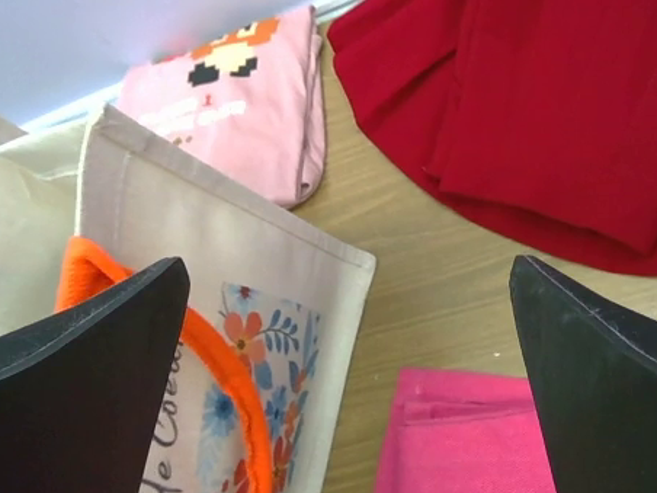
What forward advance puts the fingertips level with the bag @ (275, 285) in m? Round it.
0.10
Tell me whether the bag @ (275, 285) sits left of the fingers. Return a boolean.
true
